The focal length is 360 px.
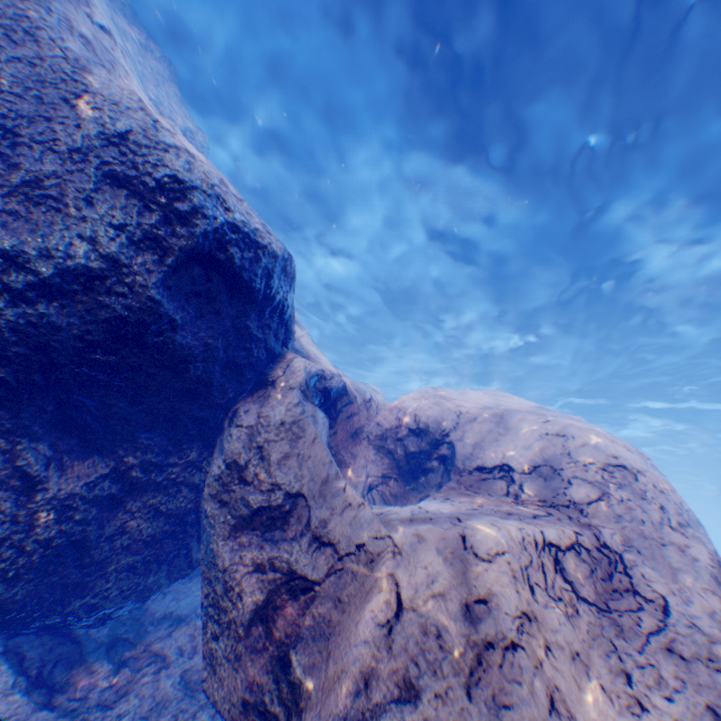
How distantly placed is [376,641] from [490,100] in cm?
993

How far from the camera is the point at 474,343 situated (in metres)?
18.3

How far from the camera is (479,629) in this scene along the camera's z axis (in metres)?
2.87

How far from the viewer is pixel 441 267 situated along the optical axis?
13.6m

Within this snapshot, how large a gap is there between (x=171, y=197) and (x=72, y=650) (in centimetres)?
568

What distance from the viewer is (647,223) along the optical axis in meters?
9.88

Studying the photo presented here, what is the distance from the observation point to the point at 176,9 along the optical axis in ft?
25.7

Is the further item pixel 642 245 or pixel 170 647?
pixel 642 245

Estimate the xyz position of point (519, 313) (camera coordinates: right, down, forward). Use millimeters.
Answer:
(6674, -1957, 15094)

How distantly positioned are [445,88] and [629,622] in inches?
380

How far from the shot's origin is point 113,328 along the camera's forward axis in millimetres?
3479

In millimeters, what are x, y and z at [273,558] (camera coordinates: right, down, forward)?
(-913, 2067, 3770)

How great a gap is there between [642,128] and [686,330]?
9284 mm

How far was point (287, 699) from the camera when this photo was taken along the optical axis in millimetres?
3041

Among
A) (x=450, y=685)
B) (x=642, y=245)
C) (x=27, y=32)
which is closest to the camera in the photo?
(x=450, y=685)

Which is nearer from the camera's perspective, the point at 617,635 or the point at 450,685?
the point at 450,685

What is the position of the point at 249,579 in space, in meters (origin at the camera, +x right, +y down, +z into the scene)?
(-1.12, 2.22, 3.65)

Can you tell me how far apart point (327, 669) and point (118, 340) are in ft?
11.6

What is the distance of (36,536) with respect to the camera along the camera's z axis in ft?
11.8

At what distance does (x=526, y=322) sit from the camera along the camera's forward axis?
15.6 meters

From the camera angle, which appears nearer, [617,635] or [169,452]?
[617,635]

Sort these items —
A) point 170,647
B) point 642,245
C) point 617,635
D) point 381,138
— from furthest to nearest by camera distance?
point 642,245, point 381,138, point 170,647, point 617,635

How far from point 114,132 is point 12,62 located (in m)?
1.06
